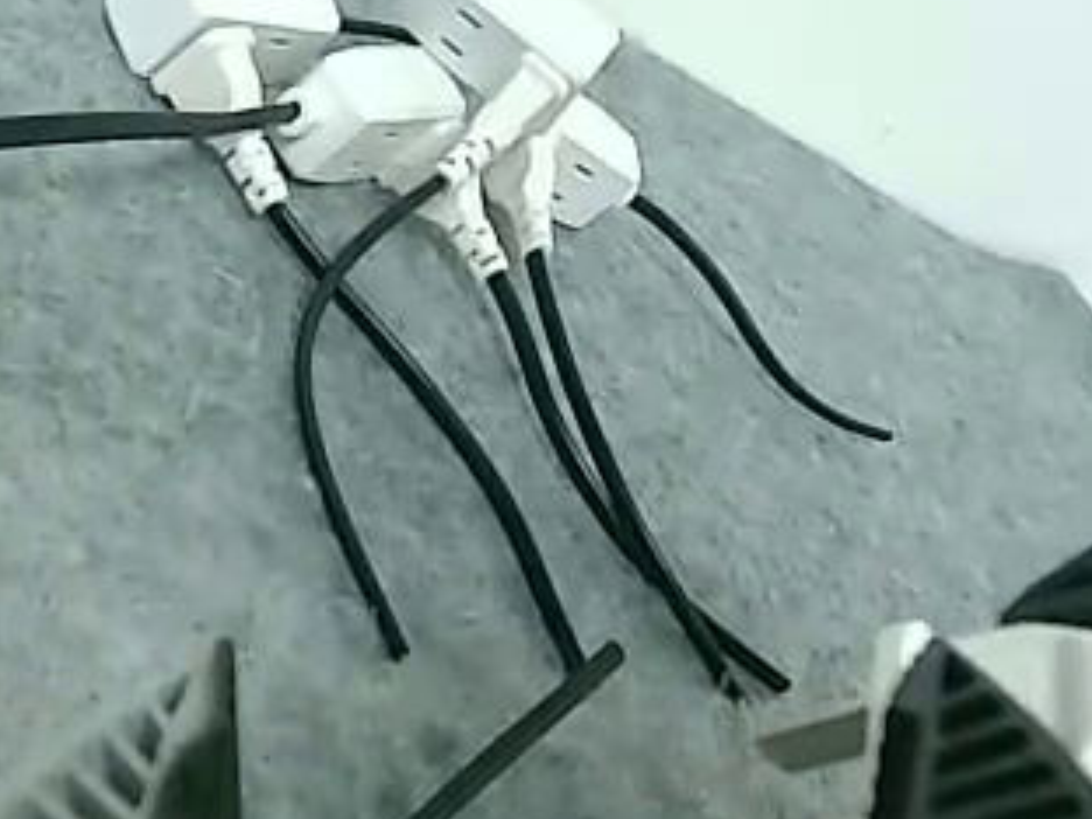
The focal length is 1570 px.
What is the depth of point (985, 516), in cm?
53.4
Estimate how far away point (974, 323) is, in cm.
63.9
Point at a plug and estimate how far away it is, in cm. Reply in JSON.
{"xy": [383, 106], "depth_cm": 36.4}
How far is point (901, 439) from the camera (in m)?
0.525
